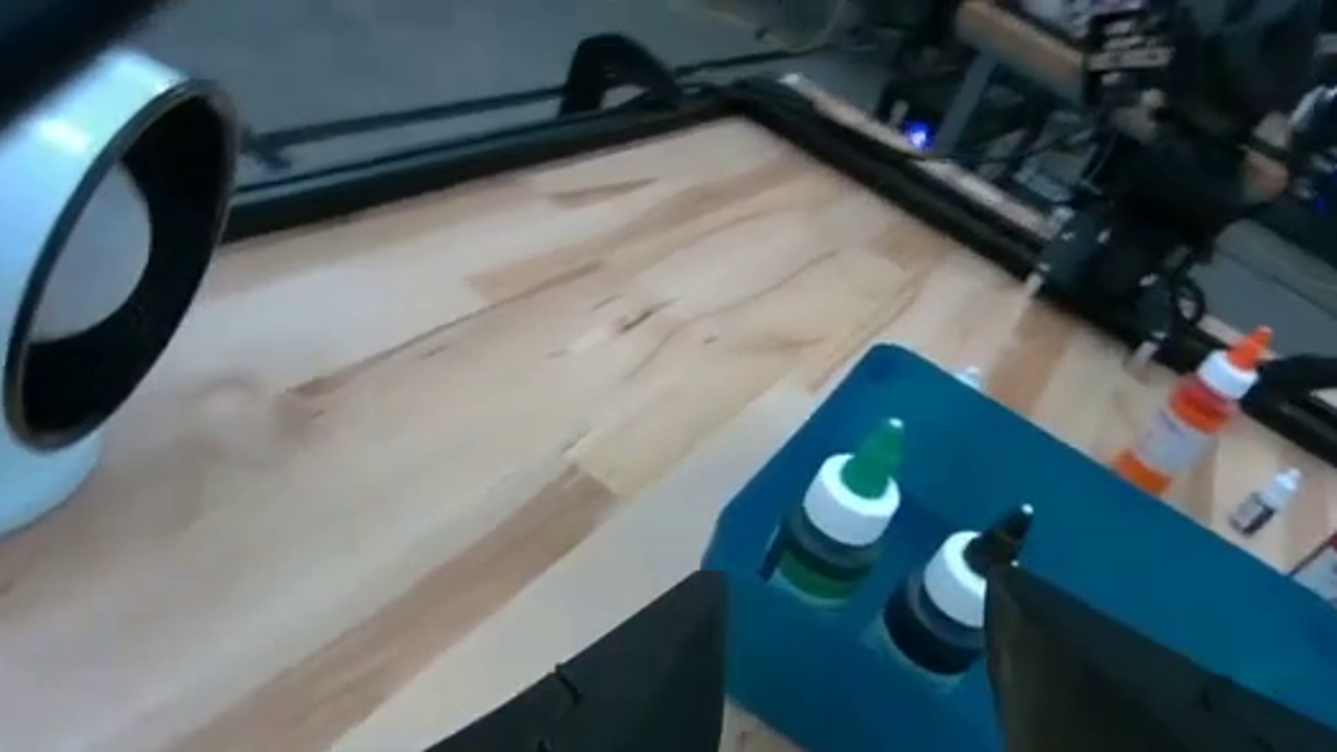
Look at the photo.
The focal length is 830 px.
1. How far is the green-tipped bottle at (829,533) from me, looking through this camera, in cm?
It's roughly 25.6 cm from the lens.
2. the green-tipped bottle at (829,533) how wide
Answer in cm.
The green-tipped bottle at (829,533): about 2.7 cm.
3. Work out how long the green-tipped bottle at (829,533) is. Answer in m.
It's 0.065 m long.
